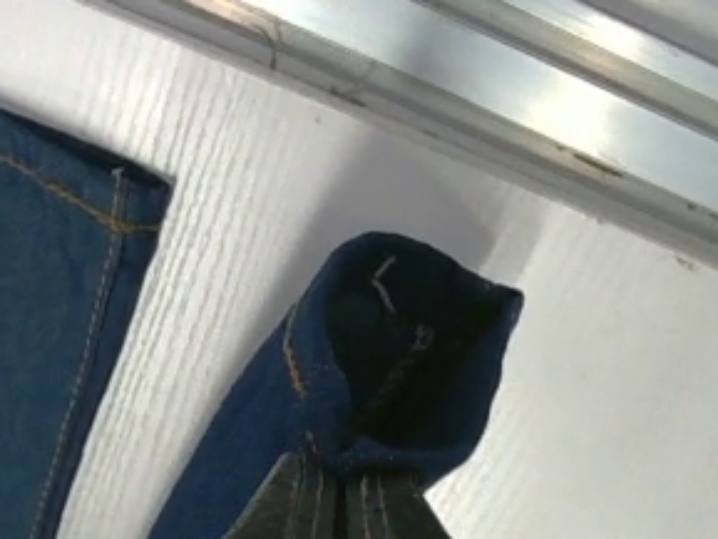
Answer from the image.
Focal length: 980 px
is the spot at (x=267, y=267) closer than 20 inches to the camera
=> Yes.
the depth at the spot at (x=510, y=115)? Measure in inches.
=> Close to 11.9 inches.
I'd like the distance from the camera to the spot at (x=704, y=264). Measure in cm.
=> Its depth is about 29.7 centimetres.
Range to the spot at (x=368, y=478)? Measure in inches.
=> Roughly 5.0 inches from the viewpoint.
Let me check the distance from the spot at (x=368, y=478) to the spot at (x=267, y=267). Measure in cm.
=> They're about 17.3 centimetres apart.
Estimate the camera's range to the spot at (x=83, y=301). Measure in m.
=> About 0.296 metres.
